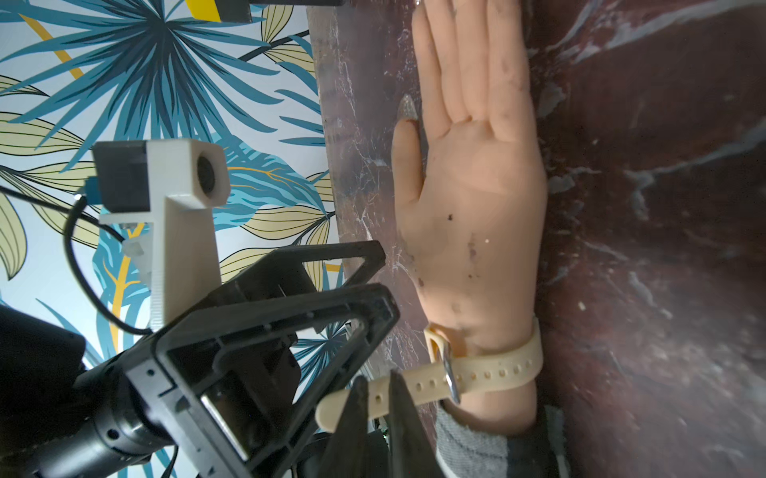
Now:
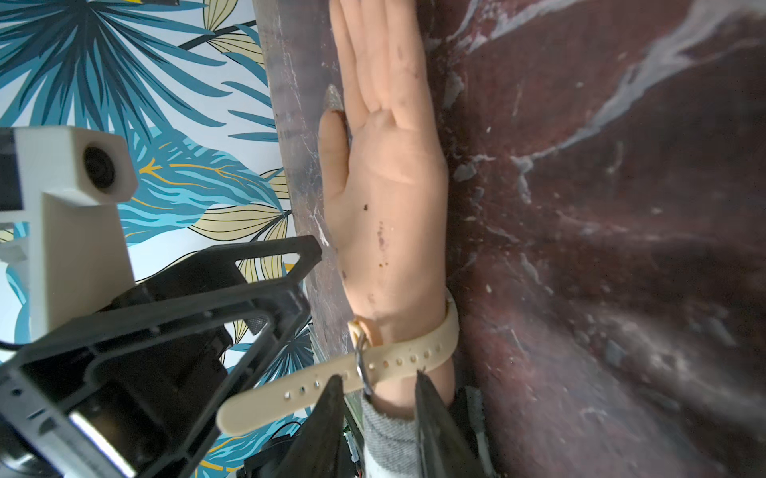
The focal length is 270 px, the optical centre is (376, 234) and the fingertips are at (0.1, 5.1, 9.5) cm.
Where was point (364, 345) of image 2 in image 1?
[450, 355]
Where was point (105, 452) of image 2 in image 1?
[227, 435]
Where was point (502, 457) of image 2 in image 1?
out of view
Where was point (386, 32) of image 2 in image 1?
[486, 45]
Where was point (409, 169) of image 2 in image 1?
[510, 182]
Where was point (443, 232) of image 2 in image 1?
[538, 246]
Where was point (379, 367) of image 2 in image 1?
[466, 379]
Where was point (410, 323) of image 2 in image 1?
[498, 336]
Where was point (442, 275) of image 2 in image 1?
[533, 290]
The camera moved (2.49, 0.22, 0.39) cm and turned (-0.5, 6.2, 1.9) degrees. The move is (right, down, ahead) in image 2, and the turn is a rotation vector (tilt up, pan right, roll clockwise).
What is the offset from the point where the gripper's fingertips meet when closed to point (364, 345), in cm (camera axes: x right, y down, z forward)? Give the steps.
Same point in image 1: (450, 355)
Lens distortion: small
Without the rotation = (450, 355) rotated by (0.5, -6.2, -1.9) degrees = (423, 347)
Parallax in x = 423 - 364 = 59 px
Pixels from centre = 423 - 376 = 47 px
Depth = (focal length * move right - pixels from centre * move ahead) / parallax = (270 * 2.49 - 47 * 0.39) / 59 = (672.3 - 18.33) / 59 = 653.97 / 59 = 11.1 cm
Right of the camera ~ -0.5 cm
Down from the camera ~ 4.3 cm
From the fingertips = (right, down, depth) - fingertips = (-0.5, 4.3, 11.1) - (0.1, 5.1, 9.5) = (-0.6, -0.8, 1.6) cm
Between the fingers? no
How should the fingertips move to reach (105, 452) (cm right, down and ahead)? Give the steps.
Same point in image 1: (227, 435)
Lens distortion: small
Without the rotation = (227, 435) rotated by (0.5, -6.2, -1.9) degrees = (195, 450)
Parallax in x = 195 - 105 = 90 px
Pixels from centre = 195 - 376 = -181 px
Depth = (focal length * move right - pixels from centre * move ahead) / parallax = (270 * 2.49 - (-181) * 0.39) / 90 = (672.3 - (-70.59)) / 90 = 742.89 / 90 = 8.3 cm
Right of the camera ~ -8.3 cm
Down from the camera ~ 6.3 cm
From the fingertips = (right, down, depth) - fingertips = (-8.3, 6.3, 8.3) - (0.1, 5.1, 9.5) = (-8.4, 1.2, -1.2) cm
Between the fingers? no
